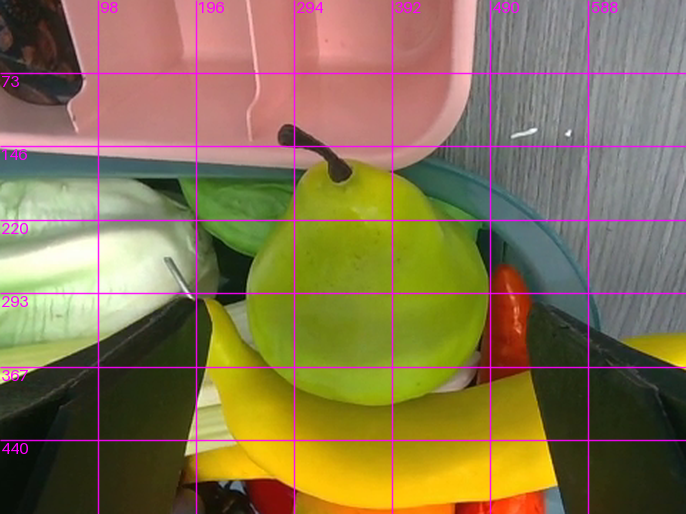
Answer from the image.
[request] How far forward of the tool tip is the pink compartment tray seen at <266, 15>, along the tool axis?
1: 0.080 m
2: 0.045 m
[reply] 1
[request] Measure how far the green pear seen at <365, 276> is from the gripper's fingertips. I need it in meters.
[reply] 0.016 m
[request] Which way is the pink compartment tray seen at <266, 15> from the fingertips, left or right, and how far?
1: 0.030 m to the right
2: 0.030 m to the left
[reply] 2
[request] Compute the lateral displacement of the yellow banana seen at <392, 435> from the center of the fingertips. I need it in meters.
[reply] 0.008 m to the right
